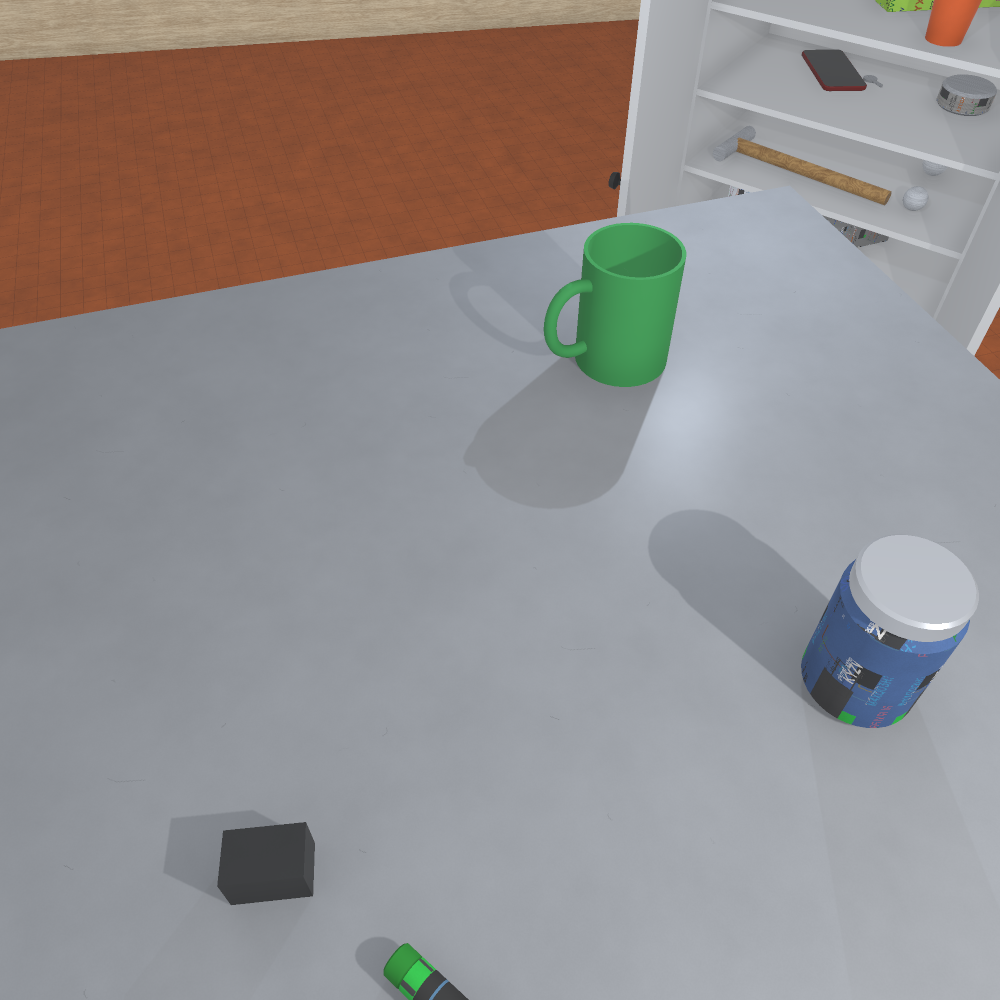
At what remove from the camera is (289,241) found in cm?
195.3

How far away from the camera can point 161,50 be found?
2647 mm

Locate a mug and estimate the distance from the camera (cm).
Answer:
(622,305), 64.3 cm

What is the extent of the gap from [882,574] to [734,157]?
1381mm

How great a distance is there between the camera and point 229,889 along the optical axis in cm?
42.2

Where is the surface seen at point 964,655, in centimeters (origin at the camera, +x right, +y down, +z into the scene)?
(28.6, 9.6, 53.6)

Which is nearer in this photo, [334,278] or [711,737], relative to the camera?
[711,737]

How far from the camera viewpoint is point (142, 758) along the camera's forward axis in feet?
1.61

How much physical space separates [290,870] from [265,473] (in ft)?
0.99

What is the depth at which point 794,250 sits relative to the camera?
32.71 inches

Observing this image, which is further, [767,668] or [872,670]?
[767,668]

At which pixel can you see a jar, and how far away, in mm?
(888,630), 437 mm

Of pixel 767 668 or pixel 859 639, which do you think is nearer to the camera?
pixel 859 639

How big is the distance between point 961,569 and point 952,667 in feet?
0.37

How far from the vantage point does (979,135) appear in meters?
1.39

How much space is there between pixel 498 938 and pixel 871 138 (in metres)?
1.38

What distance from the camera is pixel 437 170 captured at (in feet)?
7.11

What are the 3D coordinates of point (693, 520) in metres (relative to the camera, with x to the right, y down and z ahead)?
(0.135, 0.014, 0.608)

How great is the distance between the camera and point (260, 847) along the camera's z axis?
430 mm
